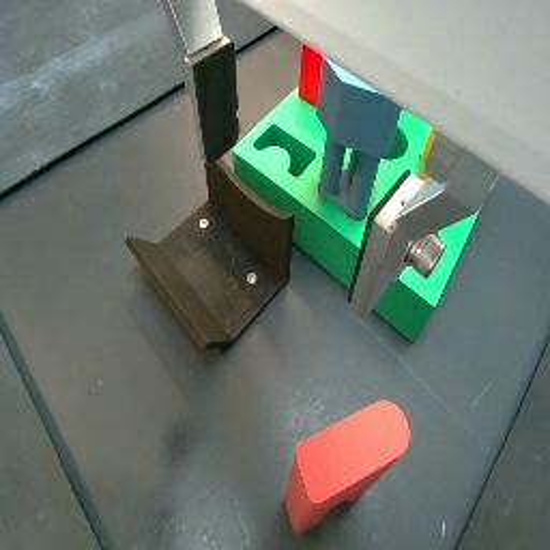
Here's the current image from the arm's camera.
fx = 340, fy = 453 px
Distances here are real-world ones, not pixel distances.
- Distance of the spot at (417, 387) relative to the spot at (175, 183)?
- 31.0cm.
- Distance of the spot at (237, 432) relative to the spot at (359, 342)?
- 12.8cm.
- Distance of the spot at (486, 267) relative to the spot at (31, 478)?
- 43.5cm.
